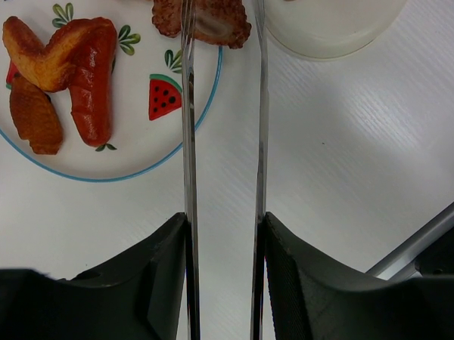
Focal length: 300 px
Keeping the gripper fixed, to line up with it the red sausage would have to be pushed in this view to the right.
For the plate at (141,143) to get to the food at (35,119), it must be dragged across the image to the left.
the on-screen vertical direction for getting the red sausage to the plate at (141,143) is down
